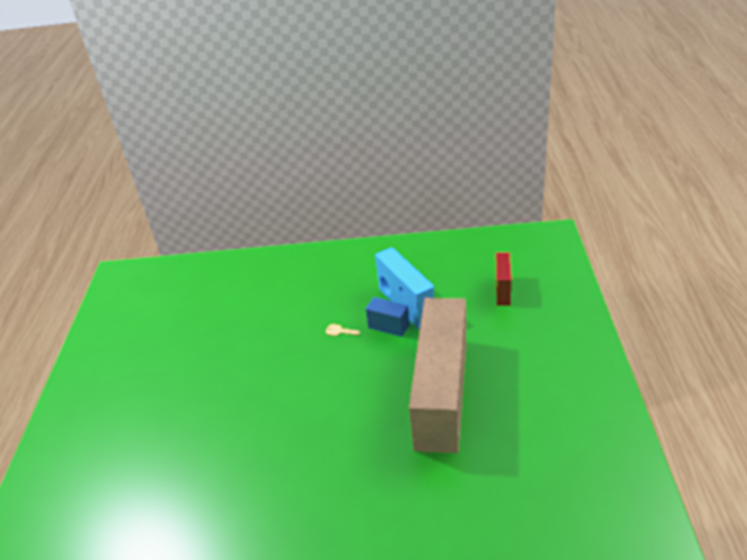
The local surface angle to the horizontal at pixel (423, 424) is 90°.
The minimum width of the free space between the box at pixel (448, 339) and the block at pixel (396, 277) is 1 inch.
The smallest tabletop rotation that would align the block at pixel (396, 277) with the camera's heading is 25°.
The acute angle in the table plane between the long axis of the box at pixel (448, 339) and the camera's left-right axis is 82°.
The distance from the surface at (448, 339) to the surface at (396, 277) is 7 inches.
